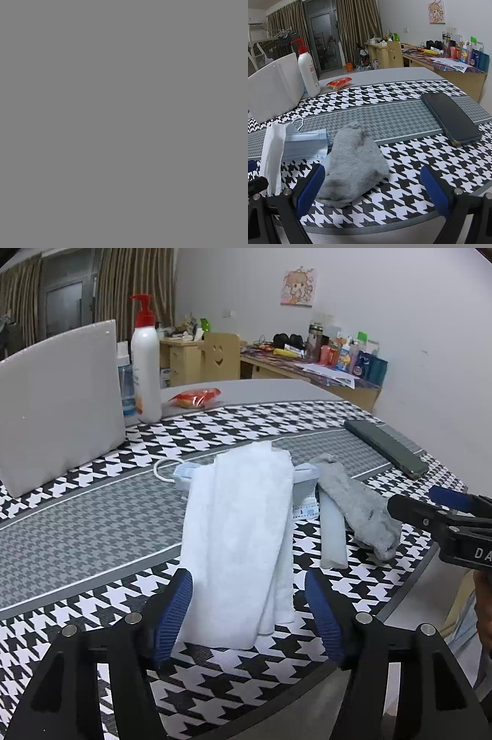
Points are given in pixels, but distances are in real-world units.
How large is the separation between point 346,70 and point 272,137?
3.63 meters

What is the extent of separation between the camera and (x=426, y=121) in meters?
0.22

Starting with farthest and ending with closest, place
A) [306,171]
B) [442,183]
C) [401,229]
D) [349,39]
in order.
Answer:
[349,39] > [306,171] > [401,229] > [442,183]

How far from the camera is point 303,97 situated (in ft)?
1.28

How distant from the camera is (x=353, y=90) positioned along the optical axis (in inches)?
14.19

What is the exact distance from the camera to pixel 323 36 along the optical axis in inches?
115.77

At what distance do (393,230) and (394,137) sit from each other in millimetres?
139

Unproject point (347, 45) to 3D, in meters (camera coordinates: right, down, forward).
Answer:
(-0.645, -2.196, 3.071)

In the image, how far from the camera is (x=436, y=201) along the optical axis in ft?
0.23

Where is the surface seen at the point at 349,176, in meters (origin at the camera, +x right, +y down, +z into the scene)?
(-0.022, 0.058, 0.126)

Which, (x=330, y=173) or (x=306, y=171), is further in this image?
(x=306, y=171)

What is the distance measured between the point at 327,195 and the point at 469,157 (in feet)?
0.68

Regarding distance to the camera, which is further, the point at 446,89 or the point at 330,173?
the point at 446,89

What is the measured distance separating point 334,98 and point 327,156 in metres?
0.21

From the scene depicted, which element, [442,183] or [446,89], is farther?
[446,89]

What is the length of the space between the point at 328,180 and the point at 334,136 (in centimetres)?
10.7

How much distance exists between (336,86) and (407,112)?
0.23 meters

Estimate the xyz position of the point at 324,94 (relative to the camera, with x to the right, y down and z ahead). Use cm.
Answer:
(-14.5, -8.8, 37.4)

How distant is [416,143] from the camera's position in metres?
0.18

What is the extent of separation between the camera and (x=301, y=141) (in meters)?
0.16

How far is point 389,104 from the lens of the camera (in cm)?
27.7

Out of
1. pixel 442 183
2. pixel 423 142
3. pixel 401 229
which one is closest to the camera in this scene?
pixel 442 183

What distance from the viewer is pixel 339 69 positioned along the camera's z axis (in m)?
3.60
